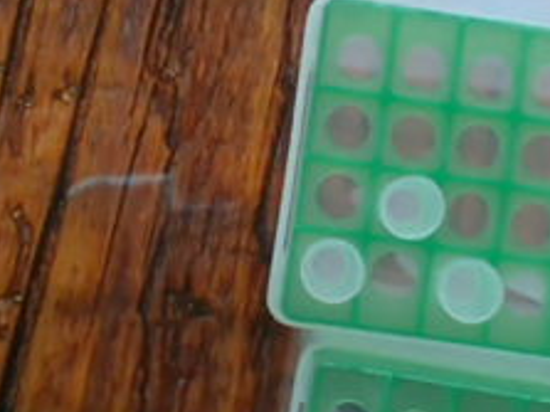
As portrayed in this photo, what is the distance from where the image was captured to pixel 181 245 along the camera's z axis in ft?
1.358

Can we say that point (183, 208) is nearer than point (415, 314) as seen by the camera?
No

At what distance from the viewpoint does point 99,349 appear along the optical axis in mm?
414

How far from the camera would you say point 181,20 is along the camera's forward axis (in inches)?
16.20

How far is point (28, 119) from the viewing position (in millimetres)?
411

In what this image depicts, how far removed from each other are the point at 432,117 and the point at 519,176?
0.026 m

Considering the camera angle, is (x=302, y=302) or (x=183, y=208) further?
(x=183, y=208)

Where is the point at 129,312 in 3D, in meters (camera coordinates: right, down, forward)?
(-0.054, 0.039, 0.414)

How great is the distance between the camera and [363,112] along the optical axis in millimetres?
277

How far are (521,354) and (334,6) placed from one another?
0.098 m

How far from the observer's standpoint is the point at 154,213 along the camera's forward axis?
41.3 centimetres

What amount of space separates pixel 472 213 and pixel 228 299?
0.515 ft

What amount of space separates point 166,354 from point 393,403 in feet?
0.510

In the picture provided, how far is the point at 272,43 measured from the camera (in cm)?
41.3

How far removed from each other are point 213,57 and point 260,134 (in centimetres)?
3.3

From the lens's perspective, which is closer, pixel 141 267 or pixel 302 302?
pixel 302 302

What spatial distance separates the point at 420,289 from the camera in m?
0.274

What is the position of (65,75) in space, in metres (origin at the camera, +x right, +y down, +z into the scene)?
(-0.077, -0.048, 0.411)

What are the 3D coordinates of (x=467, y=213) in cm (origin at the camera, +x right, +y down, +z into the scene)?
(4.8, 0.2, 27.7)

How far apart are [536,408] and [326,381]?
0.052 meters

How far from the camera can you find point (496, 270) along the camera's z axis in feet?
0.906
